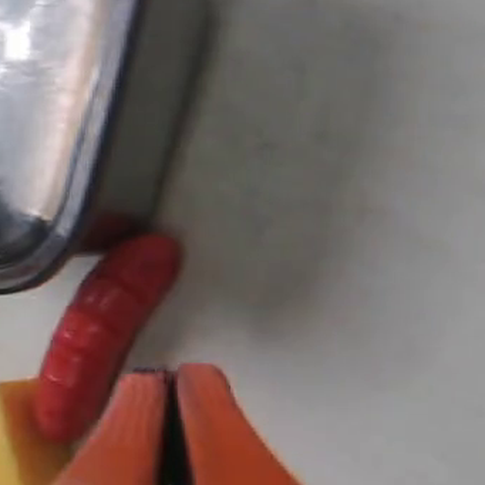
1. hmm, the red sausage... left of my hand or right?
left
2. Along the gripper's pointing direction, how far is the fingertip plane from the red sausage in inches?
~5.5 inches
